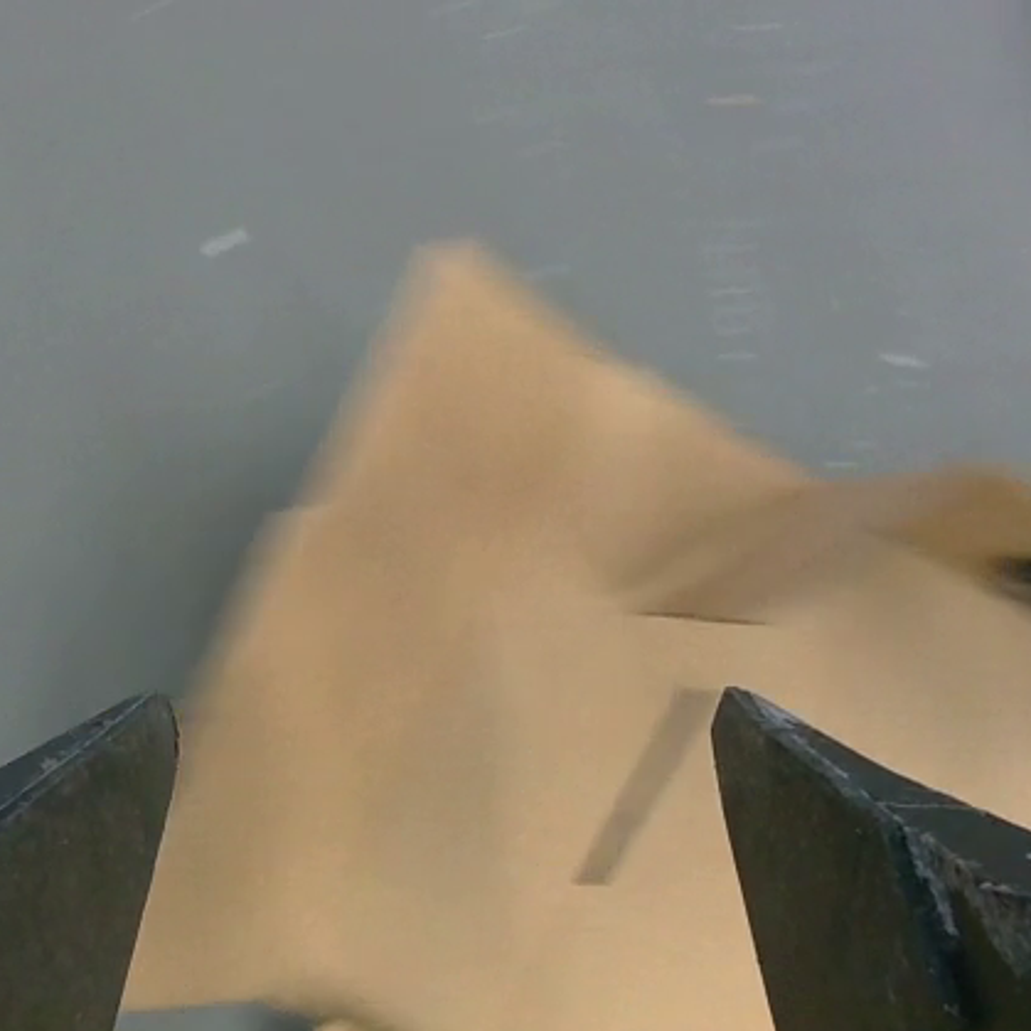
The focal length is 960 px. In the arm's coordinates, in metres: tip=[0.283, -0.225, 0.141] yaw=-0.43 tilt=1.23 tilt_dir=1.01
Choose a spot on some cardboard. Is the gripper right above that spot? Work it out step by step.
Cardboard: at (446, 837)
Spot straight below the gripper: (297, 798)
Offset right in the picture ≈ 0.041 m
Offset up in the picture ≈ -0.008 m
Picture right, in the arm's axes = (cos(yaw), sin(yaw)) = (cos(-0.43), sin(-0.43)) = (0.909, -0.417)
Picture up, in the arm's axes = (-sin(yaw), cos(yaw)) = (0.417, 0.909)
Move = offset right × picture right + offset up × picture up = 0.041 × (0.909, -0.417) + (-0.008) × (0.417, 0.909) = (0.034, -0.024) m
Target = tip + move = (0.283, -0.225) + (0.034, -0.024) = (0.317, -0.249) m
Distance to move = √(0.034² + (-0.024)²) = 0.042 m
Lined up (within 0.02 m)? 0.042 ≥ 0.02, so no
